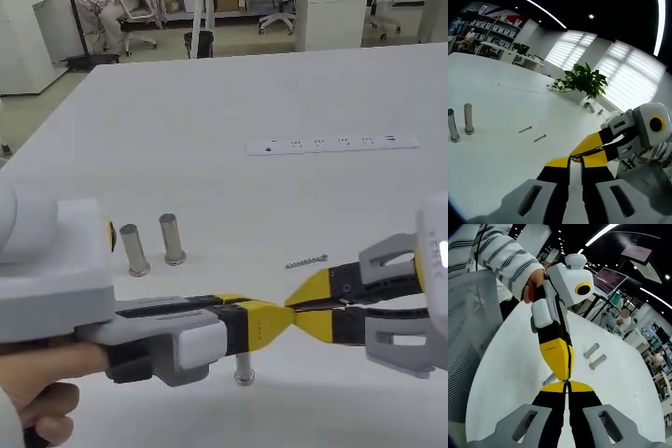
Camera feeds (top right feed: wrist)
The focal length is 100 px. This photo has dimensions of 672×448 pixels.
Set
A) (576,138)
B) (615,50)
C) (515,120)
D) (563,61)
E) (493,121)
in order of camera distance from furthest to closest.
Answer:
(563,61) → (615,50) → (576,138) → (515,120) → (493,121)

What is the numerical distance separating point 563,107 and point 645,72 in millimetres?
2458

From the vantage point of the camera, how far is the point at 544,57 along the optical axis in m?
3.864

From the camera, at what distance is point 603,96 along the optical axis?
2281 millimetres

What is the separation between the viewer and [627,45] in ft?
5.961

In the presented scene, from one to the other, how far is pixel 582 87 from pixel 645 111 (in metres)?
0.722

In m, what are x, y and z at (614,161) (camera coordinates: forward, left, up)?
(0.346, -0.232, -0.221)

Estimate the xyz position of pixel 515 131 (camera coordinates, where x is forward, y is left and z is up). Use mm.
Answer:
(243, 121, -49)

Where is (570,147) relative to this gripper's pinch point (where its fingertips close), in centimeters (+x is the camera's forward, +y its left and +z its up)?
(19.6, -1.3, -5.4)

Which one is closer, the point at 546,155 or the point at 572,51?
the point at 546,155

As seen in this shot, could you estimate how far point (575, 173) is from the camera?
21.9cm

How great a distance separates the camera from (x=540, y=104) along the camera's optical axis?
0.463 m

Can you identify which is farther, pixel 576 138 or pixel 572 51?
pixel 572 51

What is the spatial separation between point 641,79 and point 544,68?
2.980 meters

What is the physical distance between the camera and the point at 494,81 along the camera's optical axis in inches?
15.23

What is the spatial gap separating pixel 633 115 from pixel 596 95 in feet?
2.538

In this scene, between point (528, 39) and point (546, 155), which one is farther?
point (528, 39)

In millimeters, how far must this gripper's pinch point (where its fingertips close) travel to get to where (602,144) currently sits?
43

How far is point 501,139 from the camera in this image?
19.6 cm

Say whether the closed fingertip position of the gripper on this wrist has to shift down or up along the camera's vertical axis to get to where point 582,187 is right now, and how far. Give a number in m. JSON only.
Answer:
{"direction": "down", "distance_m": 0.121}

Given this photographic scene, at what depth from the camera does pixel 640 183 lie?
0.161 meters

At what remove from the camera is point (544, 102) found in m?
0.501

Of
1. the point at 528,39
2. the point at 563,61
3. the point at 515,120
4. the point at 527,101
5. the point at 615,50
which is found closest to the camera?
the point at 515,120

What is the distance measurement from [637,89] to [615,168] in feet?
7.486

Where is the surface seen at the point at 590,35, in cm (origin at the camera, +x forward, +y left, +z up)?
(259.3, -94.3, 273.5)

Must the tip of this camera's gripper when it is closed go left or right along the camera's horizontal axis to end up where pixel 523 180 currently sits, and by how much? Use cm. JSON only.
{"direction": "left", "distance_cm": 9.2}

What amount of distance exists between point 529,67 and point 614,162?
3.693 metres
